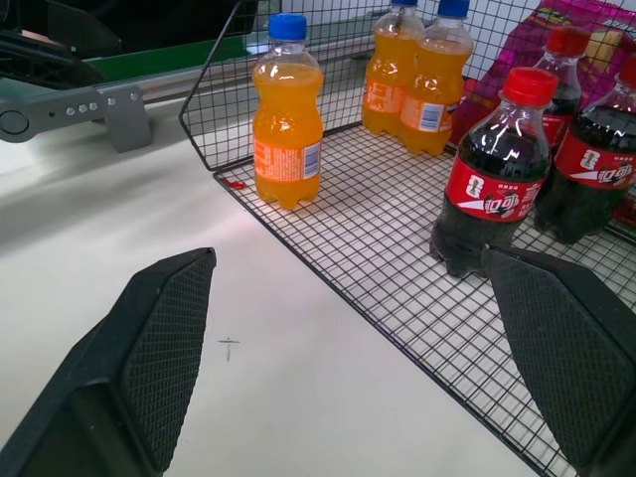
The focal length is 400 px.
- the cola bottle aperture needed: 6cm.
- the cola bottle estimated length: 15cm.
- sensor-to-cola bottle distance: 26cm.
